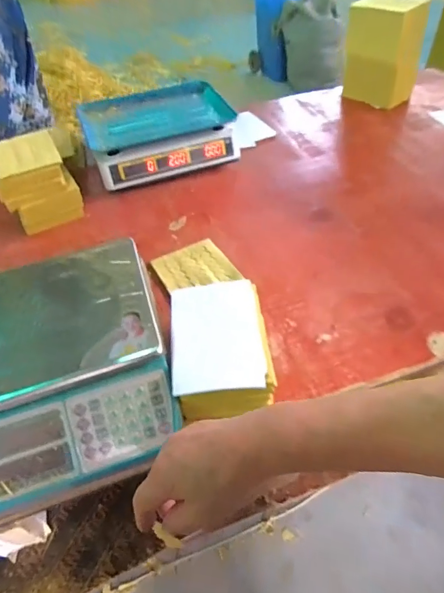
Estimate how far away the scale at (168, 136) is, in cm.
91.3
